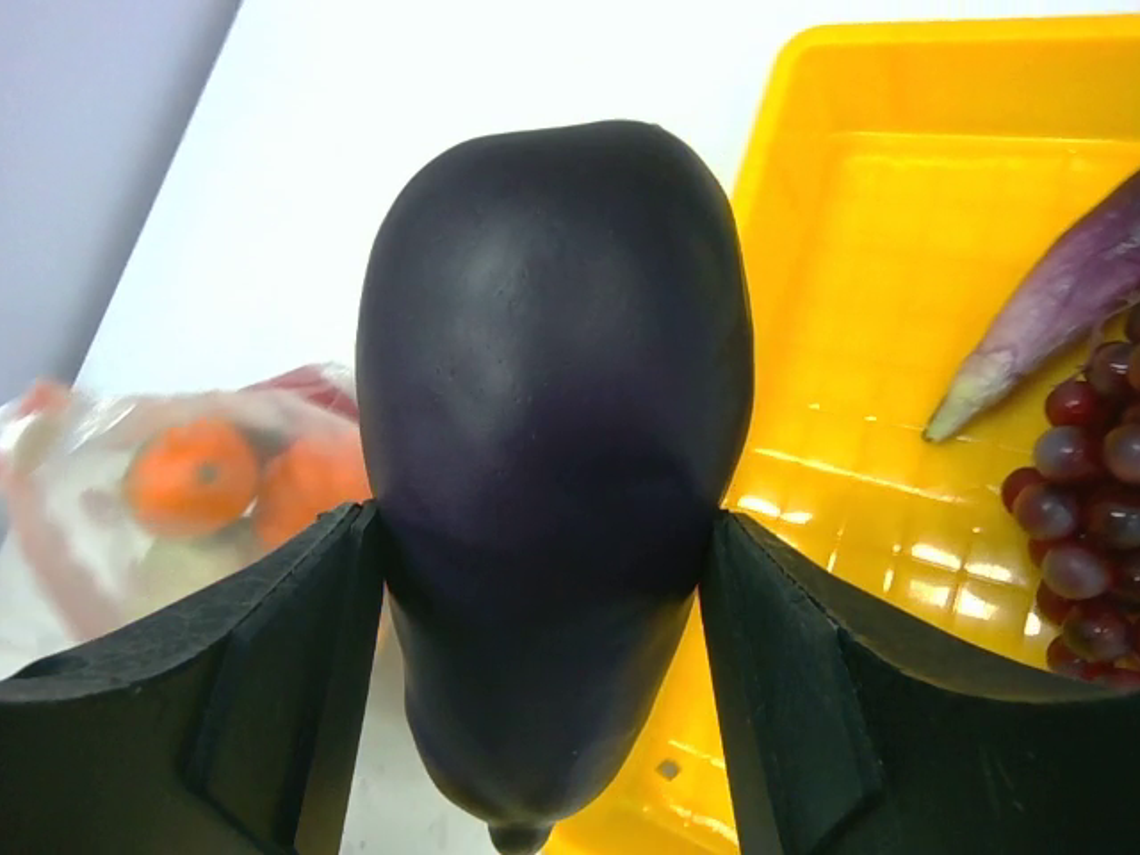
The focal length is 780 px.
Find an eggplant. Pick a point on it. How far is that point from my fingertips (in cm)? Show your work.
Where the fingertips would meet: pixel (541, 521), depth ~ 14.9 cm
Eggplant: pixel (554, 364), depth ~ 11.3 cm
Ahead = object depth - fingertip depth = 11.3 - 14.9 = -3.6 cm
Right of the fingertips ~ 0.3 cm
Down from the fingertips ~ -2.7 cm
Straight-line distance = sqrt(ahead**2 + right**2 + down**2) = sqrt((-3.6)**2 + 0.3**2 + (-2.7)**2) = 4.5 cm
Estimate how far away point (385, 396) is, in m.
0.12
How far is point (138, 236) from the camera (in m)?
0.69
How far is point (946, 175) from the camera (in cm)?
36.1
